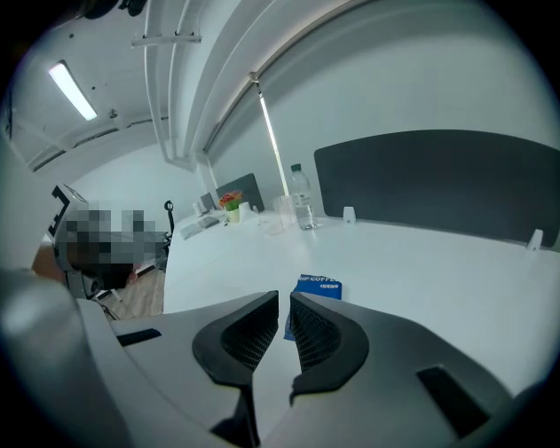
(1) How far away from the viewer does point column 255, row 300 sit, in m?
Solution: 0.093 meters from the camera.
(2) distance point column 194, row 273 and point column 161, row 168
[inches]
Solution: Roughly 125.5 inches in a straight line.
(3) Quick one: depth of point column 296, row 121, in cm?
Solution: About 68.7 centimeters from the camera.
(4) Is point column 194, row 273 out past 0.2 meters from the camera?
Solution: yes
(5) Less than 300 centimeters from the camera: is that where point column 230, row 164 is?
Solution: yes
